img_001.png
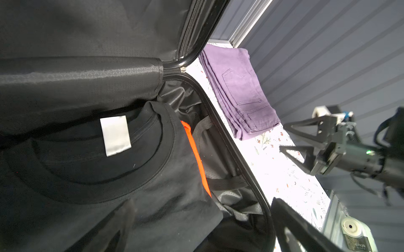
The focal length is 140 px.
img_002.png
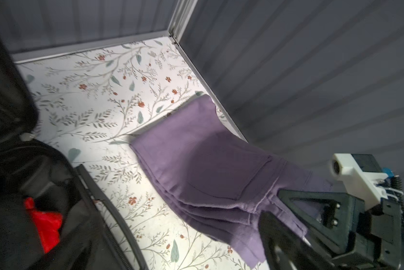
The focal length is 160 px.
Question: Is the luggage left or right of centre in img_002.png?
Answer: left

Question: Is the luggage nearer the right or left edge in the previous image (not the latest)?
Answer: left

